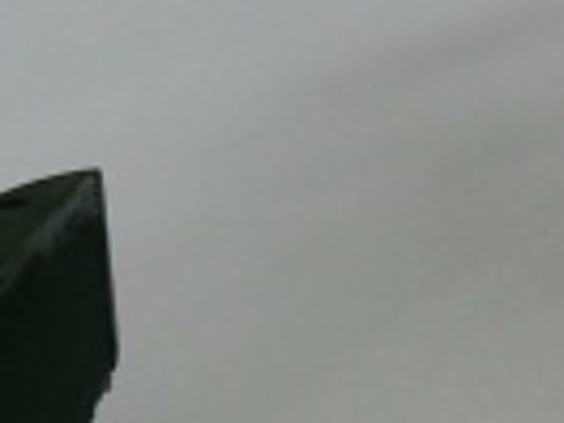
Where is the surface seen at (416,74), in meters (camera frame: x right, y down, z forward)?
(0.061, -0.062, 0.411)

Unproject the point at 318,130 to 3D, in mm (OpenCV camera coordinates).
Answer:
(16, -33, 375)

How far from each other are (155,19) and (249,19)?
1.64 inches

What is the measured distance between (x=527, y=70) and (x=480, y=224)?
111 mm

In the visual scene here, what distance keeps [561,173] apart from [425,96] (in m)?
0.068

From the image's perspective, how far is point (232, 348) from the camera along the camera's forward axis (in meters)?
0.299

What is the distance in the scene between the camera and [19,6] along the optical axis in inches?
15.66

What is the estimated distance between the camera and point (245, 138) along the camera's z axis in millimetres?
364

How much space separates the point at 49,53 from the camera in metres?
0.382

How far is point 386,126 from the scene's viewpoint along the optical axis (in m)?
0.383

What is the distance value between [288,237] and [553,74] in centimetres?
17.4

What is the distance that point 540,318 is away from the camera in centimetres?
32.5

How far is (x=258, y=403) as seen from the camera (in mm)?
287

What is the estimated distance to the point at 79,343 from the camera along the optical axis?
8.5 centimetres

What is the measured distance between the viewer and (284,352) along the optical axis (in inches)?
11.83

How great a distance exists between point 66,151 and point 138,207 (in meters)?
0.037

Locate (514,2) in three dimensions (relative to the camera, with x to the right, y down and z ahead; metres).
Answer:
(0.121, -0.109, 0.466)
